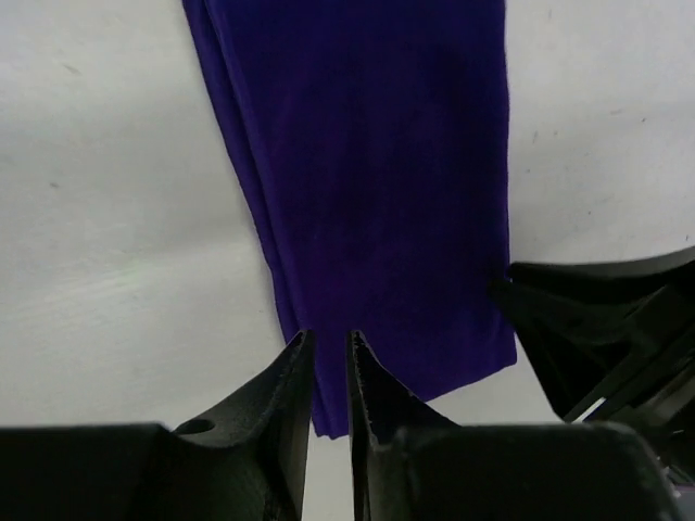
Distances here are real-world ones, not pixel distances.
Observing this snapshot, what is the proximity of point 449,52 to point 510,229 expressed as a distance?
0.119m

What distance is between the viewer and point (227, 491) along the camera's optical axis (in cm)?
5.0

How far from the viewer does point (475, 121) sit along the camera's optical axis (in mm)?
230

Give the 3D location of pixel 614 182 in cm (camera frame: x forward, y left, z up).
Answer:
(29.1, -18.0, 5.6)

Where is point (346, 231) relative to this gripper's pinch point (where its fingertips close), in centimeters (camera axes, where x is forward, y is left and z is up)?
(8.0, -0.4, 4.2)

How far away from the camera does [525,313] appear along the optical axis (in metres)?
0.219

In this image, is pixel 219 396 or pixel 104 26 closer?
pixel 104 26

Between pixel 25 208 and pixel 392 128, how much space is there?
0.174 m

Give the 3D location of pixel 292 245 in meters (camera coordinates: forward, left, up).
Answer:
(0.221, 0.032, 0.009)

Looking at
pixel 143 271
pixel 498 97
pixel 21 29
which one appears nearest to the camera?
pixel 21 29

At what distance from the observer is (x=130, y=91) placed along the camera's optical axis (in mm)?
183

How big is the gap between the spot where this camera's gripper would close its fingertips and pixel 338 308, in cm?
9.3

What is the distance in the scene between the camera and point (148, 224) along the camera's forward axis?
204mm

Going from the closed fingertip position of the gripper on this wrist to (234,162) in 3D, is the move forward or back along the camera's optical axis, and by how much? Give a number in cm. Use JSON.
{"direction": "forward", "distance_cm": 5.8}

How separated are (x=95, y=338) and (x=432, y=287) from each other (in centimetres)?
18.6

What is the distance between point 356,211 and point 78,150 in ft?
0.431

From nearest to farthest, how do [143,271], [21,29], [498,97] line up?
[21,29]
[143,271]
[498,97]

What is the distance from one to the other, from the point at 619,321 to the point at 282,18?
18.6 centimetres

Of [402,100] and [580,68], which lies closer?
[402,100]

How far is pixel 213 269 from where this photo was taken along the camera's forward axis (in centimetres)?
22.3

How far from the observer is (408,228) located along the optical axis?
238mm

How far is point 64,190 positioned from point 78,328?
7.0cm

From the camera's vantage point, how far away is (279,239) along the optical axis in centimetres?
21.9

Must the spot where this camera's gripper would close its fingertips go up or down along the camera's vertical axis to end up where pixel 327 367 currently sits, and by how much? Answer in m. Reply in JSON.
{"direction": "down", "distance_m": 0.037}

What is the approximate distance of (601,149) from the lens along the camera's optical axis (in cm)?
27.7

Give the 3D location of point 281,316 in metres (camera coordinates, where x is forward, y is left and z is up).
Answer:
(0.238, 0.041, -0.029)
